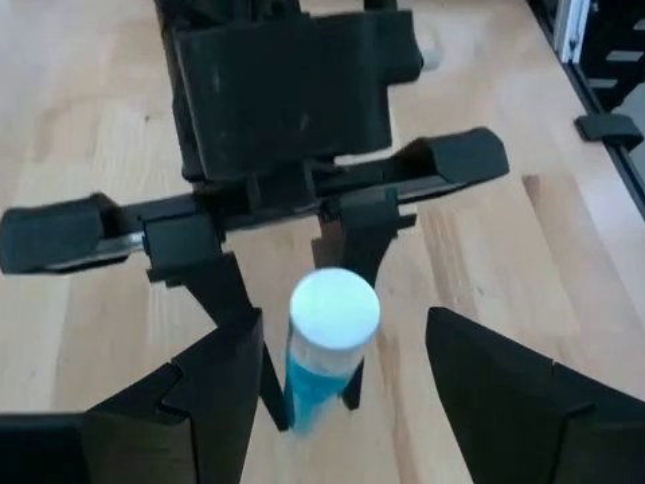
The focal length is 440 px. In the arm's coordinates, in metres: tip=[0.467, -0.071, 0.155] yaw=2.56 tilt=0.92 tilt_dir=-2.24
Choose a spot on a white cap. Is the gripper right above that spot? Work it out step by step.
White cap: pixel (336, 305)
Where the gripper would land: (343, 322)
Offset right in the image: about -0.002 m
Offset up in the image: about 0.003 m
Image right, in the arm's axes = (cos(yaw), sin(yaw)) = (cos(2.56), sin(2.56)) = (-0.836, 0.549)
Image up, in the arm's axes = (-sin(yaw), cos(yaw)) = (-0.549, -0.836)
Move = offset right * image right + offset up * image up = -0.002 * (-0.836, 0.549) + 0.003 * (-0.549, -0.836) = (0.000, -0.004) m
Target = tip + move = (0.467, -0.071) + (0.000, -0.004) = (0.467, -0.075) m
Length of the move = sqrt(0.000^2 + (-0.004)^2) = 0.004 m
Lined up (within 0.02 m)? 0.004 < 0.02, so yes
